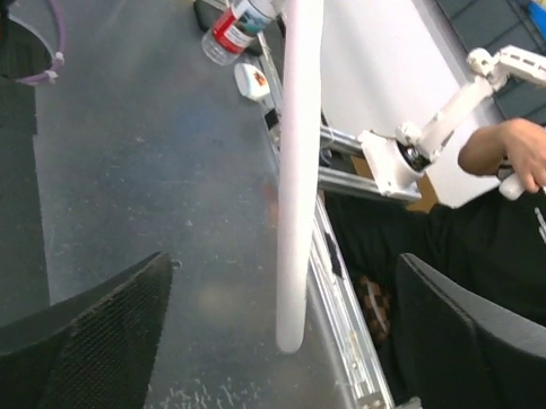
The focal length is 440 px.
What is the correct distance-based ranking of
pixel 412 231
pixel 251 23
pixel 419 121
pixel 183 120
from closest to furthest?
pixel 183 120 → pixel 251 23 → pixel 412 231 → pixel 419 121

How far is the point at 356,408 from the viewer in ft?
2.010

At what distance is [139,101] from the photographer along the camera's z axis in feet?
2.009

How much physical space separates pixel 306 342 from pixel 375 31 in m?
2.018

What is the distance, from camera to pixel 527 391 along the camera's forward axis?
6.2 centimetres

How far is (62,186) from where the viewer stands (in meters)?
0.475

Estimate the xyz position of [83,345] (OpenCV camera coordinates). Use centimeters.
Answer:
(-3.9, 2.9, 9.2)

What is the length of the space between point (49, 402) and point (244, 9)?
0.697 meters

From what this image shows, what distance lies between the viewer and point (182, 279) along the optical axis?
1.703ft

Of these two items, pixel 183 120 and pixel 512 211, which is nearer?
pixel 183 120

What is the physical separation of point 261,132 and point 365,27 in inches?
70.51

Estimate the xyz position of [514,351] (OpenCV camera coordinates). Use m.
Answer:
(0.038, 0.023, 0.067)

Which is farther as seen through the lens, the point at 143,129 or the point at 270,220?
the point at 270,220

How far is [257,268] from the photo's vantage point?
2.006 feet

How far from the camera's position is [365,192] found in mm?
906

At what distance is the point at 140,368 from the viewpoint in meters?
0.124

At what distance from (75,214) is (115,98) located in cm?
18.7

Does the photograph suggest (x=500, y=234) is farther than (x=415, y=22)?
No

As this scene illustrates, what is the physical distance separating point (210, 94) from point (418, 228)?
596mm

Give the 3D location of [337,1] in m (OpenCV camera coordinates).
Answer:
(0.361, -1.134, 2.453)

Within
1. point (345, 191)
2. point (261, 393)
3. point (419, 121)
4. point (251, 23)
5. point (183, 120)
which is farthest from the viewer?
point (419, 121)

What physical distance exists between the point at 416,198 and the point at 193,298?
2.146 ft

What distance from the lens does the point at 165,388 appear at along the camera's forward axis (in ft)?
1.448
